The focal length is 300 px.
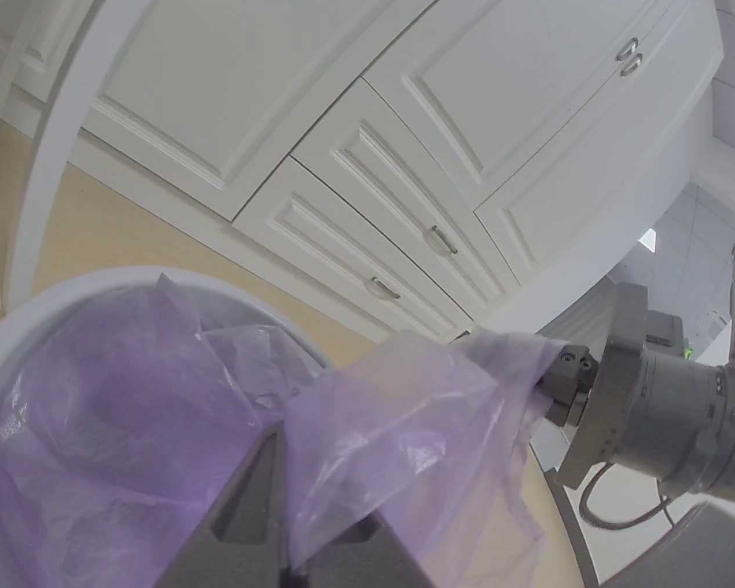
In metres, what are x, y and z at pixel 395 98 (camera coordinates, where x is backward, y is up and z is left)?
(-0.469, 0.335, -0.063)

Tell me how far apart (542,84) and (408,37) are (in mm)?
320

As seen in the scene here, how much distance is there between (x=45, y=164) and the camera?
12.0cm

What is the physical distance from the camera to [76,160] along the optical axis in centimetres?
34.8

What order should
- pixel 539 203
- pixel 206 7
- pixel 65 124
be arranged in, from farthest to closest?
pixel 539 203, pixel 206 7, pixel 65 124

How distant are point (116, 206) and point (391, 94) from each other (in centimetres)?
54.0

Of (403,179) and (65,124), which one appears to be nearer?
(65,124)

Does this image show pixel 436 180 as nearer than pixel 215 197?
No

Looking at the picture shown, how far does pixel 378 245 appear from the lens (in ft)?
2.207

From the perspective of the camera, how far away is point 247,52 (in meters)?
0.349

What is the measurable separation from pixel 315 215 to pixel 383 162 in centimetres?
16.8

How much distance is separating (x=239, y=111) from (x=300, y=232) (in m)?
0.267

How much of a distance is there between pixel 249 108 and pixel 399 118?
0.262 metres

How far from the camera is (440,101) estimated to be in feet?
1.627

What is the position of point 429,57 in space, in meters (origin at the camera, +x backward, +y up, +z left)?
(-0.436, 0.398, -0.128)

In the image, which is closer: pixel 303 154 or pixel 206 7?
pixel 206 7

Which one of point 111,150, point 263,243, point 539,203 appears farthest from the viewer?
point 539,203

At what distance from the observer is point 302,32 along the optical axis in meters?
0.355

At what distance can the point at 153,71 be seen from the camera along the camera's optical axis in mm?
312

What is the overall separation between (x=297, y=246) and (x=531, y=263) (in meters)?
0.693

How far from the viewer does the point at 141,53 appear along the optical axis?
0.939 feet

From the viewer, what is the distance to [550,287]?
2.029 metres

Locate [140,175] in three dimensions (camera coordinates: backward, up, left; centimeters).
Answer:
(-41.9, 21.9, 40.6)
